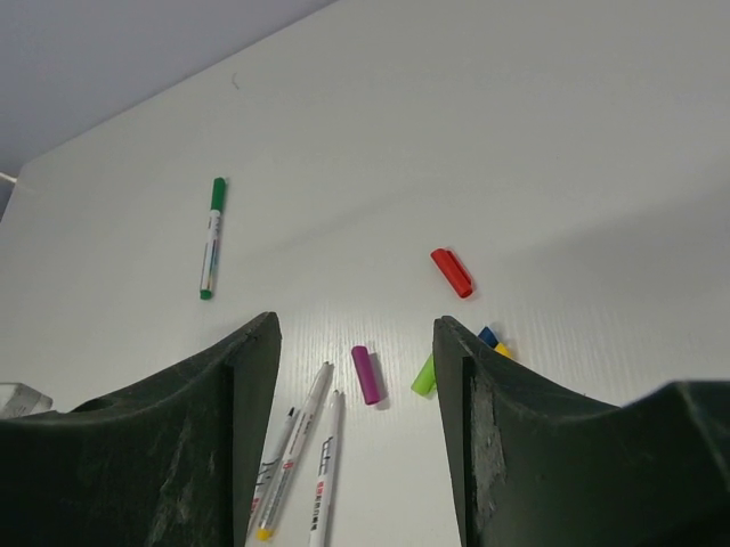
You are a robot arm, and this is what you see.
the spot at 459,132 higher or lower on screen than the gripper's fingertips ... higher
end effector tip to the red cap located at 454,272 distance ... 18.3 centimeters
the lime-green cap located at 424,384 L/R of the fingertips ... right
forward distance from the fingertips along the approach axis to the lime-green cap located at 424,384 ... 5.0 centimeters
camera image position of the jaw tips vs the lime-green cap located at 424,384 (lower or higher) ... higher
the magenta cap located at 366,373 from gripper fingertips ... 17.8 centimeters
